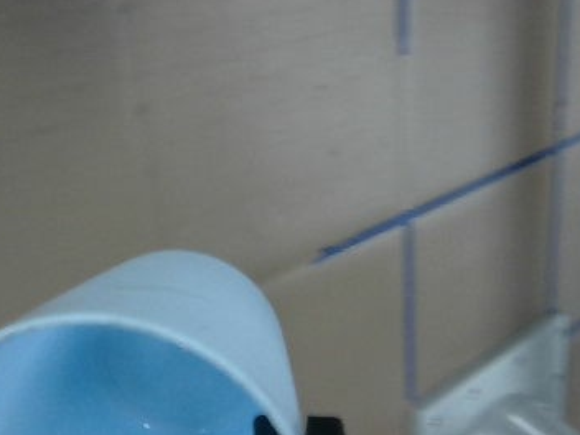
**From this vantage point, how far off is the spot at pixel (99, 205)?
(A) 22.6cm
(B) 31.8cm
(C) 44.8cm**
C

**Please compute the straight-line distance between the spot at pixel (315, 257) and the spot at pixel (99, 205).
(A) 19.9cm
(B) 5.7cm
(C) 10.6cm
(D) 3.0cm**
A

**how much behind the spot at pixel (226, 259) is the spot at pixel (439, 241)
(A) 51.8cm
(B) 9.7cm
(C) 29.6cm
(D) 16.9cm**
D

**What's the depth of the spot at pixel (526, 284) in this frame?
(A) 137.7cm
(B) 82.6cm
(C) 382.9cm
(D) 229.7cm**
B

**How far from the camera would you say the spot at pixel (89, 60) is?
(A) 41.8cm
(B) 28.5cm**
A

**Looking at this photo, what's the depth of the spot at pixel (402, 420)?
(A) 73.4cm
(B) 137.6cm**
A

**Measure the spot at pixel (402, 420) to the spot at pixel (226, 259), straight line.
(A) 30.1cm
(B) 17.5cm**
A

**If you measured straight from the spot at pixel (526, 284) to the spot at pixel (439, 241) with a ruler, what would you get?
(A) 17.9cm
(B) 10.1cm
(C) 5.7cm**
A

